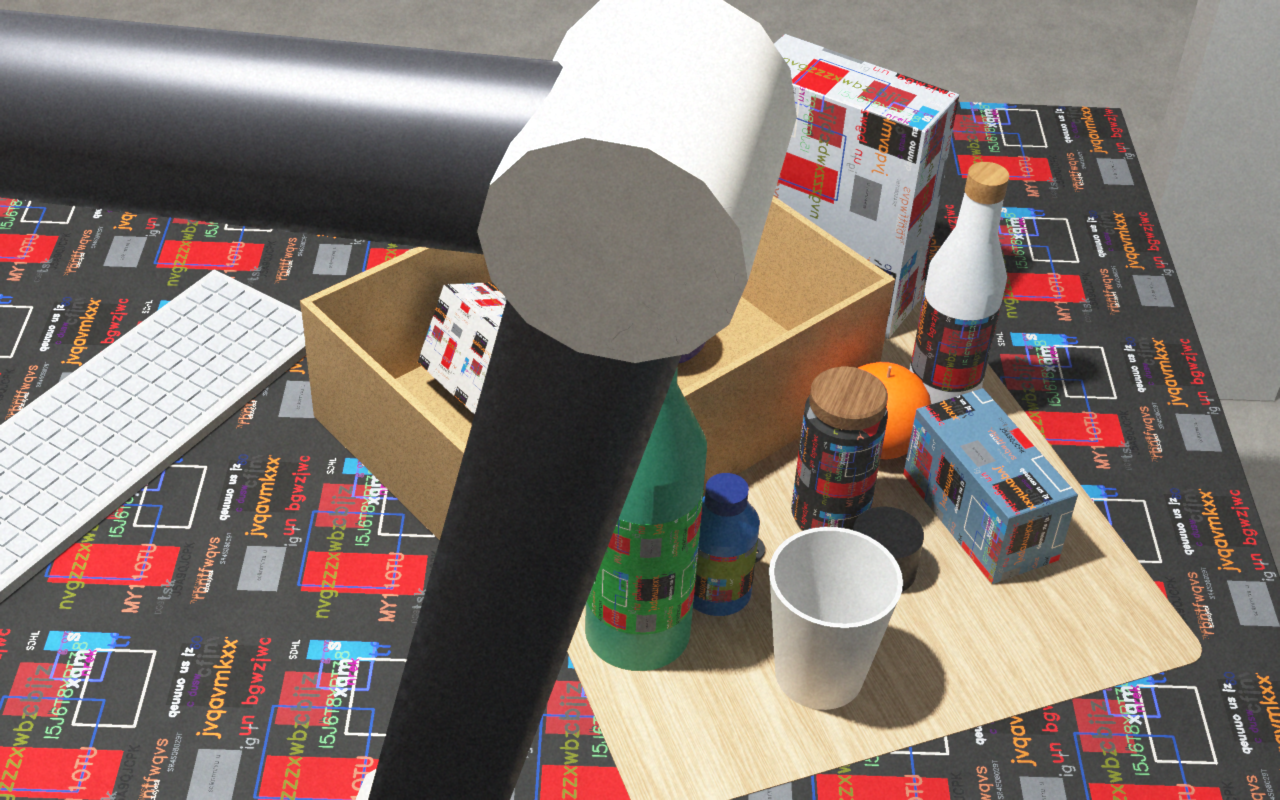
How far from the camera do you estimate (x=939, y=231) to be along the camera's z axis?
1.626 meters

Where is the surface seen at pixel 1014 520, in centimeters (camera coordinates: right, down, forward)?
(26.9, 8.7, 126.1)

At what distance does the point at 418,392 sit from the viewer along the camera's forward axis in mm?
1431

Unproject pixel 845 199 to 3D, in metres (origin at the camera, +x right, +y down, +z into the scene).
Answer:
(0.169, -0.165, 1.444)

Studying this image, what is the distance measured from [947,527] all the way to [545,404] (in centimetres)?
74.5

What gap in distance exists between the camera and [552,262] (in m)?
0.588

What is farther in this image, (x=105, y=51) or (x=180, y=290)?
(x=180, y=290)

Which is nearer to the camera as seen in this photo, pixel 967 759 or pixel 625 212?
pixel 625 212

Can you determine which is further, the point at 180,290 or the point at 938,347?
the point at 180,290

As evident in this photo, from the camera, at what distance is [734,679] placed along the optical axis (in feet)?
4.037

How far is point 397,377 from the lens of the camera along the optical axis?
144.2 cm

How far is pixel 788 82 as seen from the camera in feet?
2.066

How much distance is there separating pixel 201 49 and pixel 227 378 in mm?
818

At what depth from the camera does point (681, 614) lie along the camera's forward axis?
121.1 centimetres

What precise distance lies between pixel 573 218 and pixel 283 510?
813mm

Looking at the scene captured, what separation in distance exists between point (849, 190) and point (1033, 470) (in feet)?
0.955

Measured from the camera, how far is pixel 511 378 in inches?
25.98
